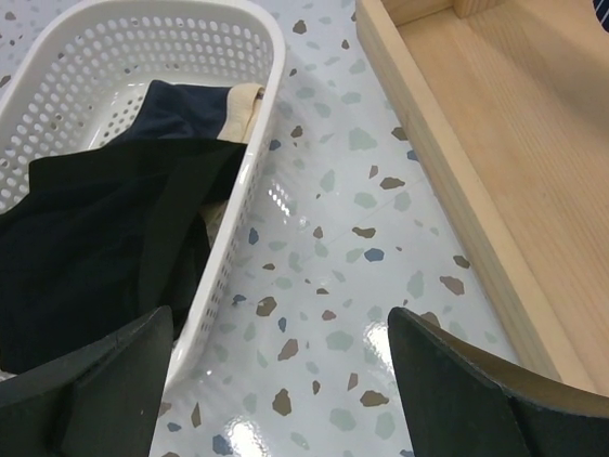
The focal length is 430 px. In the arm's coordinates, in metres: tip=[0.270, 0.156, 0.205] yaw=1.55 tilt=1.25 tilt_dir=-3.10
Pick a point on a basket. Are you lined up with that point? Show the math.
Basket: pixel (78, 87)
Spot straight below the gripper: (325, 379)
Error right in the image ≈ -0.230 m
Error up in the image ≈ 0.278 m
Image right, in the arm's axes = (cos(yaw), sin(yaw)) = (cos(1.55), sin(1.55)) = (0.021, 1.000)
Image up, in the arm's axes = (-sin(yaw), cos(yaw)) = (-1.000, 0.021)
Move = error right × image right + error up × image up = -0.230 × (0.021, 1.000) + 0.278 × (-1.000, 0.021) = (-0.283, -0.224) m
Target = tip + move = (0.270, 0.156) + (-0.283, -0.224) = (-0.013, -0.068) m
Length of the move = √((-0.283)² + (-0.224)²) = 0.361 m
Lined up (within 0.02 m)? 0.361 ≥ 0.02, so no
